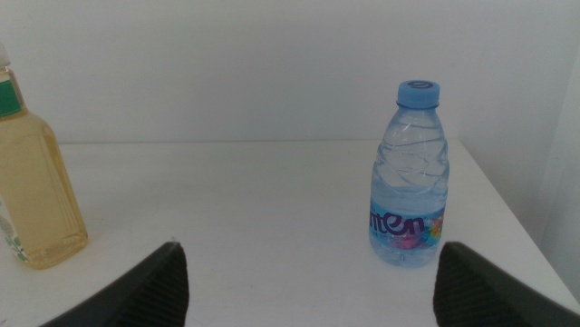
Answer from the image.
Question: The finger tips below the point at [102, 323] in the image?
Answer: No.

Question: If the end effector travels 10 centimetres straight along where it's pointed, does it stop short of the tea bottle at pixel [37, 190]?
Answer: Yes

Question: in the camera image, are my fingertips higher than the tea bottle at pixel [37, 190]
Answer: No.

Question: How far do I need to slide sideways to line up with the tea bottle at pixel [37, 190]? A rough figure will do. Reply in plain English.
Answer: I'd say 23 centimetres left.

